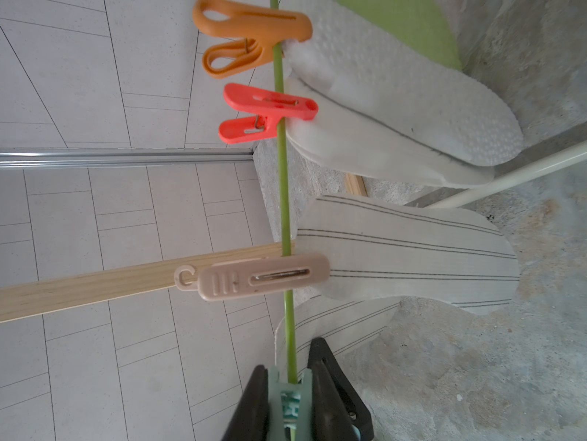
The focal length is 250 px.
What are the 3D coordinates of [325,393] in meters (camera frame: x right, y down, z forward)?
(0.010, 0.049, 0.073)

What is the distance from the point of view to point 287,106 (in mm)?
118

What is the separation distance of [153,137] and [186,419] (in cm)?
66.5

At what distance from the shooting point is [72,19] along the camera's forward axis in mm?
363

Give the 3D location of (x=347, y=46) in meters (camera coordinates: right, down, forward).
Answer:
(0.028, -0.084, 0.134)

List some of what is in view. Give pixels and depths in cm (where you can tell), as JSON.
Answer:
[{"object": "plain white insole", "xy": [364, 144], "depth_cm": 14.4}, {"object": "beige clothespin", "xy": [261, 280]}, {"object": "red clothespin", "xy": [269, 113], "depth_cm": 11.6}, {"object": "orange clothespin", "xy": [250, 34], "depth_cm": 11.8}, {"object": "white dotted insole", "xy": [402, 76], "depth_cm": 14.9}, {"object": "pale teal plastic clothespin", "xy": [290, 401]}]

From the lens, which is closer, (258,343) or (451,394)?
(451,394)

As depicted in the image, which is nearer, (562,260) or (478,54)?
(562,260)

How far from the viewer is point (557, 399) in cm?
24.1

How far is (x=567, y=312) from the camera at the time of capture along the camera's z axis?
230 millimetres

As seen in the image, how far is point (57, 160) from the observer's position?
57.9 centimetres

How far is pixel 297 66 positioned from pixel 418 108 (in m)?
0.080

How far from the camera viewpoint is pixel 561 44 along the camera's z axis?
220mm

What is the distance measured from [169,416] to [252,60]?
72.6cm

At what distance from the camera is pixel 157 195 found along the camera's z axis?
2.222 feet

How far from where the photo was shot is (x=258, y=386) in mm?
76

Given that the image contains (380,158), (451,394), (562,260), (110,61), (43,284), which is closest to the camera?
(380,158)

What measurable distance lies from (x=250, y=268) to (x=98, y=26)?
492 mm
